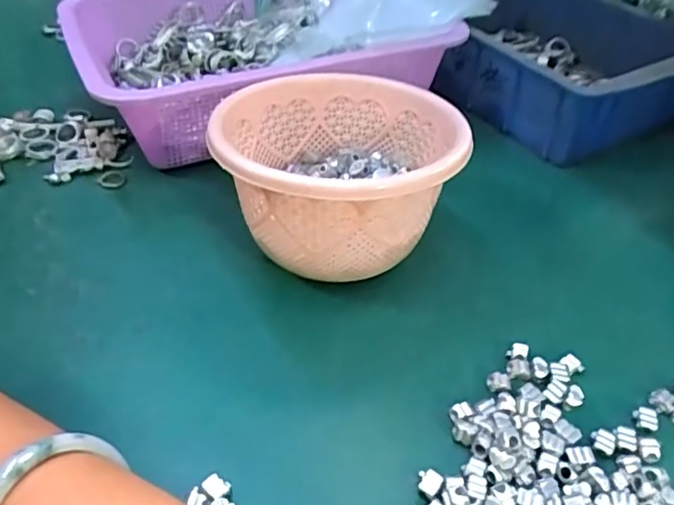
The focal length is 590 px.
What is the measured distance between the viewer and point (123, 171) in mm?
451

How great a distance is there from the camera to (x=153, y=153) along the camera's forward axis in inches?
17.62

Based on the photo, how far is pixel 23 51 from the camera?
26.87 inches

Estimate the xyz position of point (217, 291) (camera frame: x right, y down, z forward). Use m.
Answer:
(-0.074, 0.024, 0.364)

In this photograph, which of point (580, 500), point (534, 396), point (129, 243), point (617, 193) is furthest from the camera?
point (617, 193)

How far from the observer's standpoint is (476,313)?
35.5 cm

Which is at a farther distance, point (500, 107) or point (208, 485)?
point (500, 107)

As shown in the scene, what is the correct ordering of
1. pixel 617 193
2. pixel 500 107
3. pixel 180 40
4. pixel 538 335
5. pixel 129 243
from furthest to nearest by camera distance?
pixel 180 40
pixel 500 107
pixel 617 193
pixel 129 243
pixel 538 335

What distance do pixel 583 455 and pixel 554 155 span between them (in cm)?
27.0

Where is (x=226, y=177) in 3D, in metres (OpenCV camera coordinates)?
(-0.084, -0.057, 0.447)

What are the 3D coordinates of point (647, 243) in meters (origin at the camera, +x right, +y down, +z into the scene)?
(0.215, -0.006, 0.407)

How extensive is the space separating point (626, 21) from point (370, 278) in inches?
16.34

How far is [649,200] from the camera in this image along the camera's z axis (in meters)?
0.443

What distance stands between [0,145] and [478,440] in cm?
40.2

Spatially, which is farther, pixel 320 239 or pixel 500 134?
pixel 500 134

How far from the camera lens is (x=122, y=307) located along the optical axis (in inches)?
13.97

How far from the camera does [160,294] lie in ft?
1.195

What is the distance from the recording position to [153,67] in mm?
525

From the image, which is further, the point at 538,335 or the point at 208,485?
the point at 538,335

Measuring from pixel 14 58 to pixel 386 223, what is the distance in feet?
1.940

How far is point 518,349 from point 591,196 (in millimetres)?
185

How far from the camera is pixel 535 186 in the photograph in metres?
0.459

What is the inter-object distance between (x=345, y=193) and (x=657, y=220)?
26.9 centimetres
